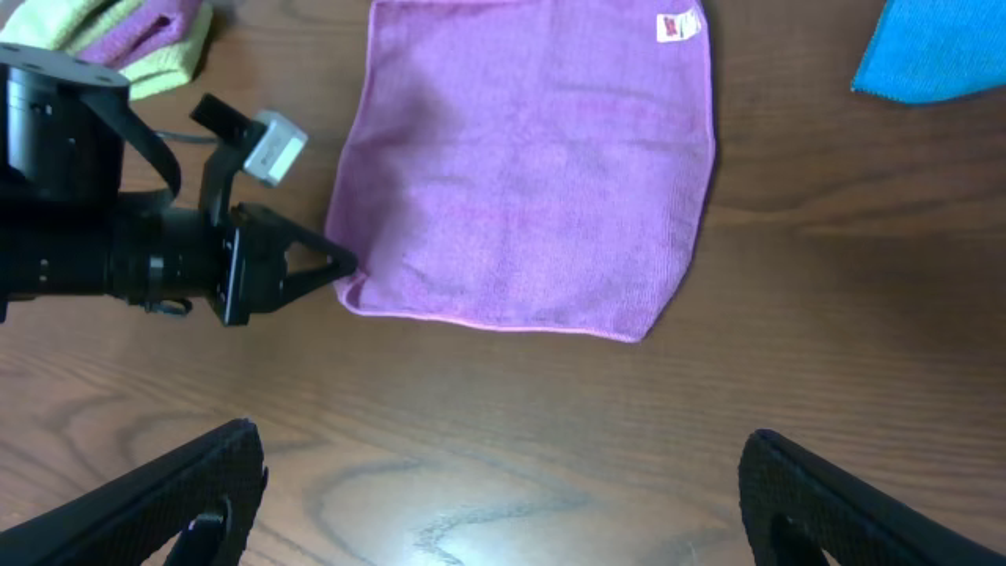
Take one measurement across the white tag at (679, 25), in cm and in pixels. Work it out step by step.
Actual span ≈ 3.1 cm
Opposite edges: (657, 30), (700, 22)
Apparent span = √((700 - 657)² + (30 - 22)²) = 44 px
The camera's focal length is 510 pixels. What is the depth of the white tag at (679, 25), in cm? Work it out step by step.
Distance from the camera = focal length × actual span / apparent span = 510 × 3.1 / 44 = 35.9 cm
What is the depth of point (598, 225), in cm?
35.4
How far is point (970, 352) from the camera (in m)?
0.270
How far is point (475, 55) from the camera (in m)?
0.438
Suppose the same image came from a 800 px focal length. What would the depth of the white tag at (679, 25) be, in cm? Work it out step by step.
Distance from the camera = focal length × actual span / apparent span = 800 × 3.1 / 44 = 56.4 cm
